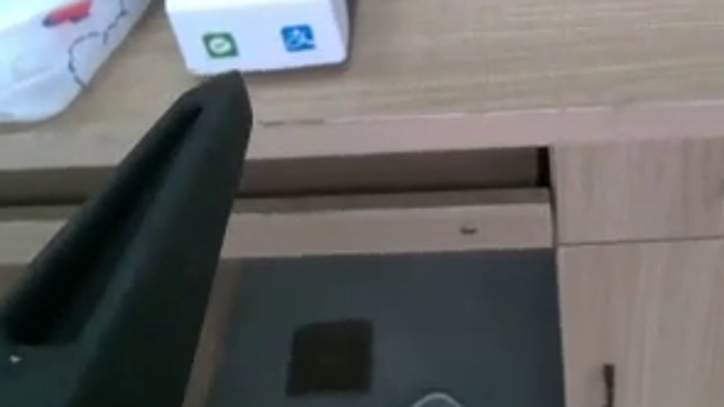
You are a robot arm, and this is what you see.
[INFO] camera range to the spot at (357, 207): 54.6 cm
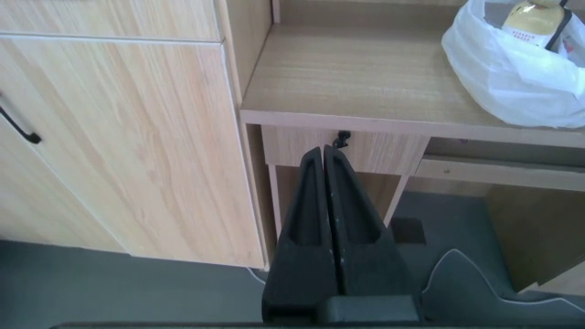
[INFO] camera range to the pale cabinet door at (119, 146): 55.3 cm
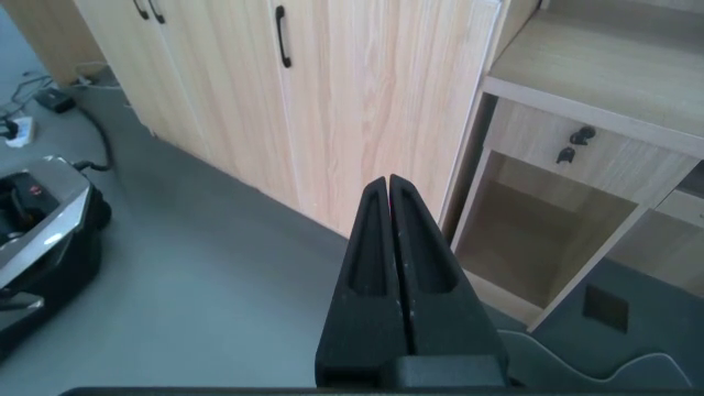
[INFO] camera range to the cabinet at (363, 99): 71.2 cm
